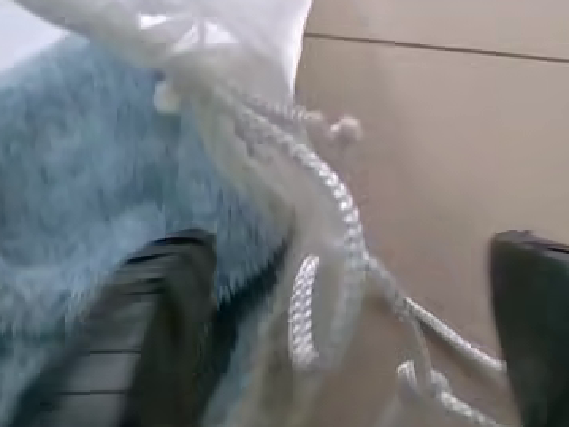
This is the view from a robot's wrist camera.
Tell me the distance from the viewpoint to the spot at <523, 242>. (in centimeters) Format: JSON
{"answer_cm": 9.4}
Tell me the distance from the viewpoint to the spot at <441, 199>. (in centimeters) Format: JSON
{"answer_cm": 16.0}
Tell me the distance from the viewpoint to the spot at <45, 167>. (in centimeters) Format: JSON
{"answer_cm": 12.8}
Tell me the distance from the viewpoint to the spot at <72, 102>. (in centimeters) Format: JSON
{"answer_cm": 13.6}
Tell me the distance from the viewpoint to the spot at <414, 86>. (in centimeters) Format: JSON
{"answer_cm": 18.9}
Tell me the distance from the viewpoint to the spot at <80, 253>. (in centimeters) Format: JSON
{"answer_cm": 12.1}
